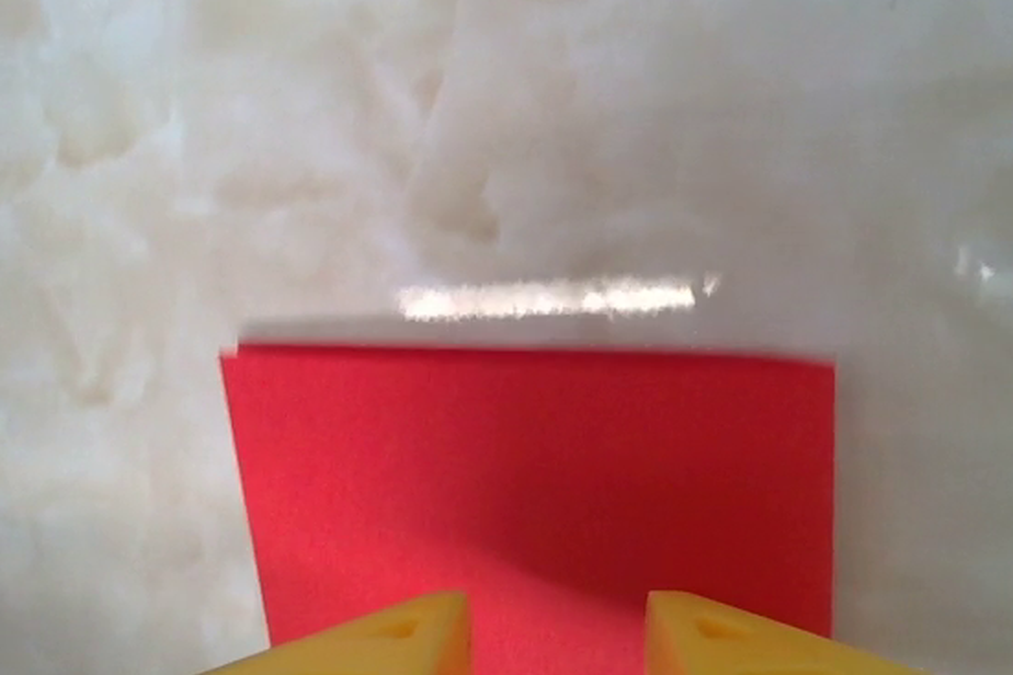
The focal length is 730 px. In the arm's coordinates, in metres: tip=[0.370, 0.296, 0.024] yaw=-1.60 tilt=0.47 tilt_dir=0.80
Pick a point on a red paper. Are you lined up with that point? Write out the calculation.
Red paper: pixel (548, 482)
Where the gripper would land: (591, 582)
Offset right in the image ≈ -0.006 m
Offset up in the image ≈ 0.015 m
Image right, in the arm's axes = (cos(yaw), sin(yaw)) = (cos(-1.60), sin(-1.60)) = (-0.029, -1.000)
Image up, in the arm's axes = (-sin(yaw), cos(yaw)) = (1.000, -0.029)
Move = offset right * image right + offset up * image up = -0.006 * (-0.029, -1.000) + 0.015 * (1.000, -0.029) = (0.015, 0.006) m
Goal = tip + move = (0.370, 0.296) + (0.015, 0.006) = (0.385, 0.302) m
Distance to move = sqrt(0.015^2 + 0.006^2) = 0.016 m
Lined up (within 0.02 m)? 0.016 < 0.02, so yes
